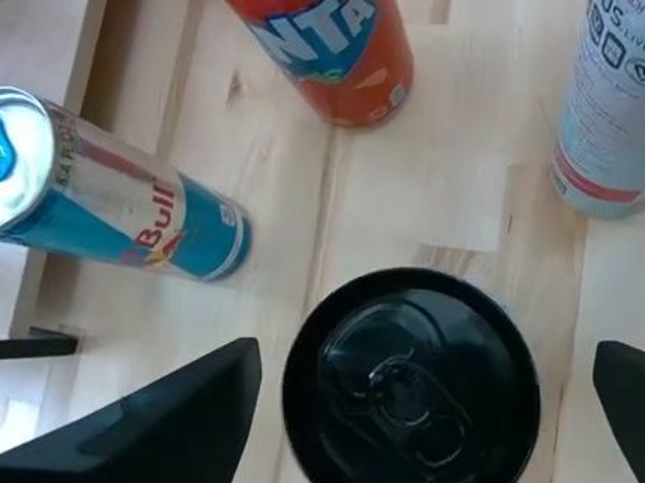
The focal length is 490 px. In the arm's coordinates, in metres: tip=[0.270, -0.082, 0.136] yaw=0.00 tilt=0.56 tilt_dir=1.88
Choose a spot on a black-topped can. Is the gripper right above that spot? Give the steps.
Black-topped can: pixel (412, 390)
Going straight down, the gripper lands at: (429, 360)
Offset right in the picture: about -0.003 m
Offset up in the picture: about -0.006 m
Picture right, in the arm's axes = (cos(yaw), sin(yaw)) = (cos(0.00), sin(0.00)) = (1.000, 0.000)
Picture up, in the arm's axes = (-sin(yaw), cos(yaw)) = (0.000, 1.000)
Move = offset right * picture right + offset up * picture up = -0.003 * (1.000, 0.000) + (-0.006) * (0.000, 1.000) = (-0.003, -0.006) m
Goal = tip + move = (0.270, -0.082) + (-0.003, -0.006) = (0.267, -0.088) m
Length of the move = sqrt((-0.003)^2 + (-0.006)^2) = 0.007 m
Lined up (within 0.02 m)? 0.007 < 0.02, so yes
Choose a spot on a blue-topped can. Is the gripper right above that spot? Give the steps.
Blue-topped can: pixel (41, 185)
Going straight down, the gripper lands at: (429, 360)
Offset right in the picture: about -0.125 m
Offset up in the picture: about 0.056 m
Picture right, in the arm's axes = (cos(yaw), sin(yaw)) = (cos(0.00), sin(0.00)) = (1.000, 0.000)
Picture up, in the arm's axes = (-sin(yaw), cos(yaw)) = (0.000, 1.000)
Move = offset right * picture right + offset up * picture up = -0.125 * (1.000, 0.000) + 0.056 * (0.000, 1.000) = (-0.125, 0.056) m
Goal = tip + move = (0.270, -0.082) + (-0.125, 0.056) = (0.145, -0.026) m
Length of the move = sqrt((-0.125)^2 + 0.056^2) = 0.137 m
Lined up (within 0.02 m)? 0.137 >= 0.02, so no
